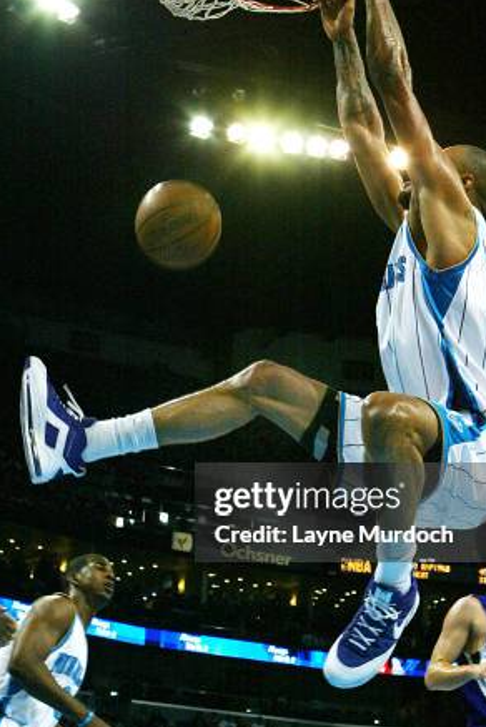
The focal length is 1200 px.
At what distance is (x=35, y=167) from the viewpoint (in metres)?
20.2

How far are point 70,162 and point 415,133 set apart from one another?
51.2ft

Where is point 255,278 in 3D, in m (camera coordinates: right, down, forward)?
(0.23, -1.57, 22.20)

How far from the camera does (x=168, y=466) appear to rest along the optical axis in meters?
25.4

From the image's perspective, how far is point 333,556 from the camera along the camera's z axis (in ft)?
86.3

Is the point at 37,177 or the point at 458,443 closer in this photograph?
the point at 458,443

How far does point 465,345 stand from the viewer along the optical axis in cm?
506

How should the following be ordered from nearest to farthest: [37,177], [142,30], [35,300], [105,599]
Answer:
[105,599] < [142,30] < [37,177] < [35,300]

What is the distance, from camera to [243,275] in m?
22.1

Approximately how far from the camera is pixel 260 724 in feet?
85.5

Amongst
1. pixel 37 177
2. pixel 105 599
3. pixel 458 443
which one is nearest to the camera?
pixel 458 443

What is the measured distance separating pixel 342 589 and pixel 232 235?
981 cm

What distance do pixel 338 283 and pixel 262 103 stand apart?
6.20 meters

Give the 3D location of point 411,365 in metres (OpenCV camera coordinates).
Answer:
(0.73, 0.01, 5.18)

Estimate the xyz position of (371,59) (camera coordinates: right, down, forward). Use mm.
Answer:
(547, -1292, 5056)

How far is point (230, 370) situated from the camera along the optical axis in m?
25.2

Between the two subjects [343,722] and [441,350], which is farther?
[343,722]

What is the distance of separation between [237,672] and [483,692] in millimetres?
21641

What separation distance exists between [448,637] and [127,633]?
64.7 ft

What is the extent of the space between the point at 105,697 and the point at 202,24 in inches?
599

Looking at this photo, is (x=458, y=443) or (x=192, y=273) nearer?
(x=458, y=443)

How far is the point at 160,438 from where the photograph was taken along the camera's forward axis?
4961 mm

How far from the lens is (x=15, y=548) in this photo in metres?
26.2
